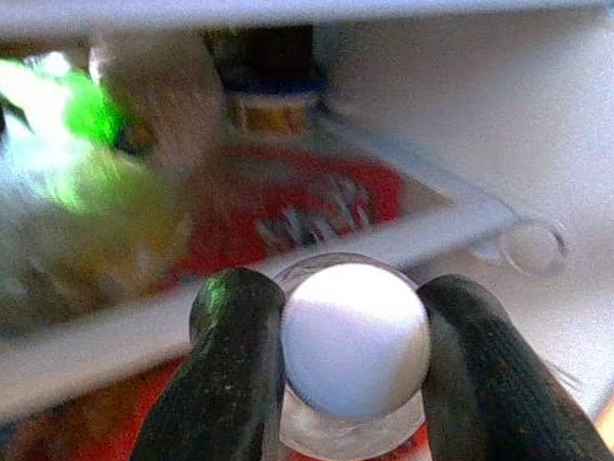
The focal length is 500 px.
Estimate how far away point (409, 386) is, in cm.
9.0
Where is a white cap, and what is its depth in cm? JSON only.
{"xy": [354, 321], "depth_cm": 8.9}
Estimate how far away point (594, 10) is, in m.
0.29
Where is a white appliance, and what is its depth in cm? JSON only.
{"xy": [537, 100], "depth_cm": 33.4}
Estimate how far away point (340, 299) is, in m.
0.09
